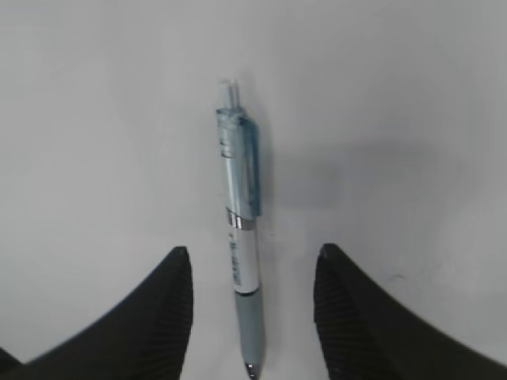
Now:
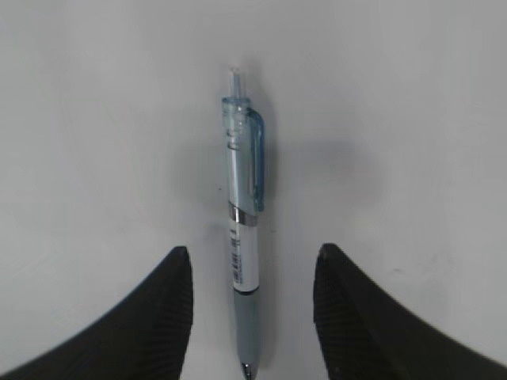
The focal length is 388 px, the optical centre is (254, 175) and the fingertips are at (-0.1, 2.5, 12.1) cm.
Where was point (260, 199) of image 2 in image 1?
[256, 205]
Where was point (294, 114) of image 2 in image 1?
[287, 122]
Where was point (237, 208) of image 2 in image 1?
[233, 213]
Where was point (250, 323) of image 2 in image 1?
[250, 323]
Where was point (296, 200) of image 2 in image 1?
[293, 206]
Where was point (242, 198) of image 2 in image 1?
[238, 203]
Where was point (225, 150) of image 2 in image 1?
[220, 158]
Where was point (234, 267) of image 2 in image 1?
[233, 270]
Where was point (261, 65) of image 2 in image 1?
[254, 75]
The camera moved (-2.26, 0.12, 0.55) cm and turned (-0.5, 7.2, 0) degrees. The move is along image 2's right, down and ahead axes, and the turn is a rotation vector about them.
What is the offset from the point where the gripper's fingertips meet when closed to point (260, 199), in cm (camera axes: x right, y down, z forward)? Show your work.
Match in image 1: (256, 205)
Lens distortion: small
Without the rotation = (256, 205) rotated by (0.5, -7.2, 0) degrees = (207, 202)
Shift in x = 207 - 260 = -53 px
Pixels from centre = 207 - 254 = -47 px
Depth = (focal length * move right - pixels from centre * move ahead) / shift = (388 * (-2.26) - (-47) * 0.55) / (-53) = (-876.88 - (-25.85)) / (-53) = -851.03 / (-53) = 16.1 cm
Right of the camera = (x - centre x) * depth / focal length = (260 - 254) * 16.1 / 388 = 0.2 cm
Down from the camera = (y - centre y) * depth / focal length = (199 - 175) * 16.1 / 388 = 1.0 cm
From the fingertips = (right, down, depth) - fingertips = (0.2, 1.0, 16.1) - (-0.1, 2.5, 12.1) = (0.3, -1.5, 4.0) cm
Between the fingers? no
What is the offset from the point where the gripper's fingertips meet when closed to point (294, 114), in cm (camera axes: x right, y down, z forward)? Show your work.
Match in image 1: (287, 122)
Lens distortion: small
Without the rotation = (287, 122) rotated by (0.5, -7.2, 0) degrees = (238, 119)
Shift in x = 238 - 294 = -56 px
Pixels from centre = 238 - 254 = -16 px
Depth = (focal length * move right - pixels from centre * move ahead) / shift = (388 * (-2.26) - (-16) * 0.55) / (-56) = (-876.88 - (-8.8)) / (-56) = -868.08 / (-56) = 15.5 cm
Right of the camera = (x - centre x) * depth / focal length = (294 - 254) * 15.5 / 388 = 1.6 cm
Down from the camera = (y - centre y) * depth / focal length = (114 - 175) * 15.5 / 388 = -2.4 cm
From the fingertips = (right, down, depth) - fingertips = (1.6, -2.4, 15.5) - (-0.1, 2.5, 12.1) = (1.7, -4.9, 3.4) cm
Between the fingers? no
